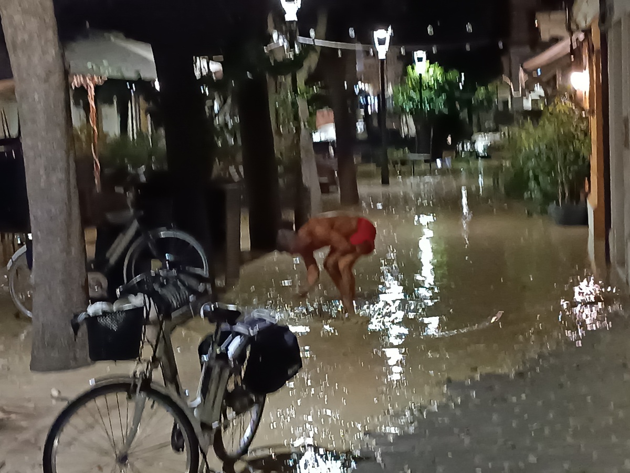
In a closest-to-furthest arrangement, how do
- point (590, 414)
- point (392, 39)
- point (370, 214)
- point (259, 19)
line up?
1. point (590, 414)
2. point (259, 19)
3. point (370, 214)
4. point (392, 39)

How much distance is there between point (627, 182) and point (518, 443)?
176 inches

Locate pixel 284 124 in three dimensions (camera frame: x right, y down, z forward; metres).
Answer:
(-0.54, -1.96, 13.41)

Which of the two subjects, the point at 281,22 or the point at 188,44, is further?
the point at 281,22

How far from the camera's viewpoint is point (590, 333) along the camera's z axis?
252 inches

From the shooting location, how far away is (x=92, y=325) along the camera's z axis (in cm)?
370

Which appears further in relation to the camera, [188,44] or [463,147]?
[463,147]

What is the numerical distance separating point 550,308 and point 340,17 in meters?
14.0

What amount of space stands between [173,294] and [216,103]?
8.28 meters

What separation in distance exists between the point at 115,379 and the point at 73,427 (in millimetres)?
409

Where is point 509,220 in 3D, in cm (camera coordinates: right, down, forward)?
(337, -27, 1320)

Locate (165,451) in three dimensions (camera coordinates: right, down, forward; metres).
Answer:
(-0.83, 1.19, 4.20)

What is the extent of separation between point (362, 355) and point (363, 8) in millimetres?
15034

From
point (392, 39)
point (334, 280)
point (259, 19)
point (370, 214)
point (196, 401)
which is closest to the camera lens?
point (196, 401)

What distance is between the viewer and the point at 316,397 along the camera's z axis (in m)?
5.32

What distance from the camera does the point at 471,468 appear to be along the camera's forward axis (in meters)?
4.06

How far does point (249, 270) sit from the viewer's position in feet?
32.6

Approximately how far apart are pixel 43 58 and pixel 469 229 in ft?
27.0

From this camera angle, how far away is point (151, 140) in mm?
12984

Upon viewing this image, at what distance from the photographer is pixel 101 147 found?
12891mm

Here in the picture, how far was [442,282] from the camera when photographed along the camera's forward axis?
876 cm

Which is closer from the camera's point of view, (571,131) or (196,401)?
(196,401)

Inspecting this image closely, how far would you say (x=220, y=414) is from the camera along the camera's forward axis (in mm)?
3930
